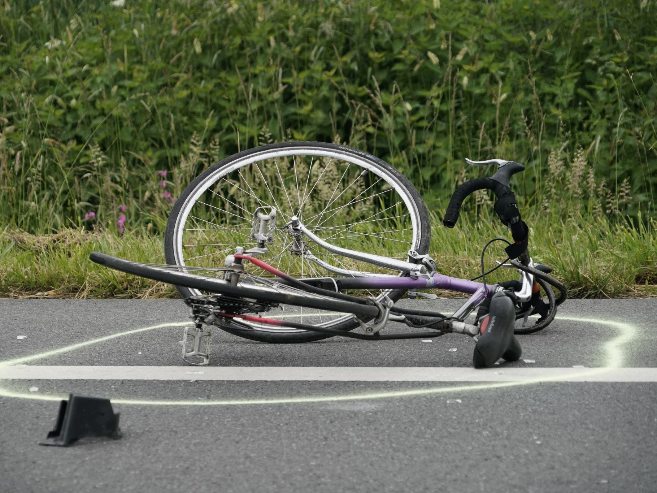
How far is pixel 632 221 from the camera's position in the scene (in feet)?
38.4

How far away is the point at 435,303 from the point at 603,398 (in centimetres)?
315

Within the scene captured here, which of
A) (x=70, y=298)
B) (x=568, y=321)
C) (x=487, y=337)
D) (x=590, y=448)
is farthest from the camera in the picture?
(x=70, y=298)

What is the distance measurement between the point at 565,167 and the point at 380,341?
571 cm

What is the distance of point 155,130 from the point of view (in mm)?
13026

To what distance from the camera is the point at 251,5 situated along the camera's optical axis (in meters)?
14.5

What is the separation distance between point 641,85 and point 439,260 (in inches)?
144

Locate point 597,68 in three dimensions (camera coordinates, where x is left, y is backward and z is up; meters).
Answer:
(-2.10, -12.83, 1.39)

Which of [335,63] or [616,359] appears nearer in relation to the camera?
[616,359]

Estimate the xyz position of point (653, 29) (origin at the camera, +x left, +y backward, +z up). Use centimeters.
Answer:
(-255, -1295, 170)

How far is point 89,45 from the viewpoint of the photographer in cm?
1411

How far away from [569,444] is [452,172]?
295 inches

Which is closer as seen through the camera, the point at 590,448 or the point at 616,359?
the point at 590,448

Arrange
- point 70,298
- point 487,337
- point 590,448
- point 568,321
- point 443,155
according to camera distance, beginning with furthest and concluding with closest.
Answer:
point 443,155 → point 70,298 → point 568,321 → point 487,337 → point 590,448

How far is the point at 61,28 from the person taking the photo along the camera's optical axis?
1593 cm

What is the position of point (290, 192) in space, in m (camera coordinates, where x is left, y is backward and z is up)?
(0.28, -12.02, 0.39)

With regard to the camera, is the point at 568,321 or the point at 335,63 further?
the point at 335,63

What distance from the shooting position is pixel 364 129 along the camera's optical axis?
1254 centimetres

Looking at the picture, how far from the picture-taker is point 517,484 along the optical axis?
4232mm

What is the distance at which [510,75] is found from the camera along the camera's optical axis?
12741mm

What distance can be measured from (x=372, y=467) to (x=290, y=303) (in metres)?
1.68

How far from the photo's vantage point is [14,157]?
520 inches

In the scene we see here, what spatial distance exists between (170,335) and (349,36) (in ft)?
20.9
